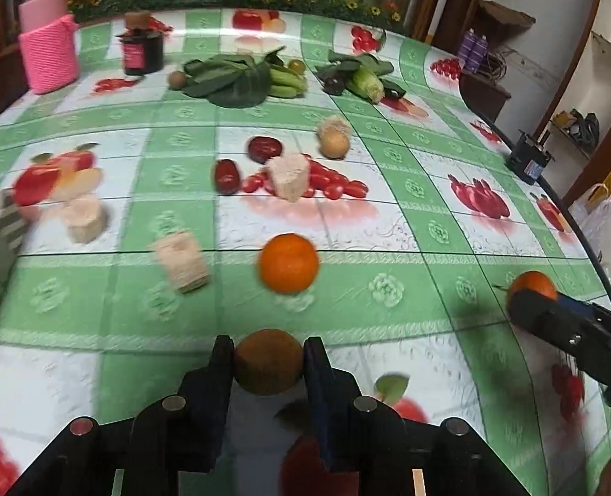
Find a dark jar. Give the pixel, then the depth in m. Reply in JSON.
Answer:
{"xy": [143, 50], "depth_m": 0.293}

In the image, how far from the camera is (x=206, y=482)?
0.091 meters

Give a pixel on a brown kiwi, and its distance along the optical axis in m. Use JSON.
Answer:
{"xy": [268, 361], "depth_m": 0.101}

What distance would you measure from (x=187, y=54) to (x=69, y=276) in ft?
1.366

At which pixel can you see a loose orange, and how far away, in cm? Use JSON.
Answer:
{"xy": [288, 262], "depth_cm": 14.7}

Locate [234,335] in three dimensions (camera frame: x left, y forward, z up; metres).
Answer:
(0.033, 0.138, -0.041)

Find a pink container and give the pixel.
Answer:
(50, 46)

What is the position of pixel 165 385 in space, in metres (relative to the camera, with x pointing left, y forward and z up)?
(0.059, 0.114, -0.059)

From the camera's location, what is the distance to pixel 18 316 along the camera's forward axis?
0.108 meters

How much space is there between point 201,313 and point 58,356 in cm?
7.7

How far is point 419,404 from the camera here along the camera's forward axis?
134 millimetres

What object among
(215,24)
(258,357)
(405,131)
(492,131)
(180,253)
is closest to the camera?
(258,357)

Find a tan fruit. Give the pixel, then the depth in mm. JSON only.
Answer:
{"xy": [333, 144], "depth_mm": 240}

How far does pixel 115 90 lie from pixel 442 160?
383 mm

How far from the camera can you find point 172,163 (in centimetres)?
20.8

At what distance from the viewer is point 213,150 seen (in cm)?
22.8

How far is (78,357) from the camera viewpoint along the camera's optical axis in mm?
108

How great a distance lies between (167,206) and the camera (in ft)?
0.592

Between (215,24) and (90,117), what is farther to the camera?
(215,24)

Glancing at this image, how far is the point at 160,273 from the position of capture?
5.90 inches

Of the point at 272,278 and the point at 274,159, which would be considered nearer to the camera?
the point at 272,278

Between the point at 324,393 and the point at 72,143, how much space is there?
10.95 inches
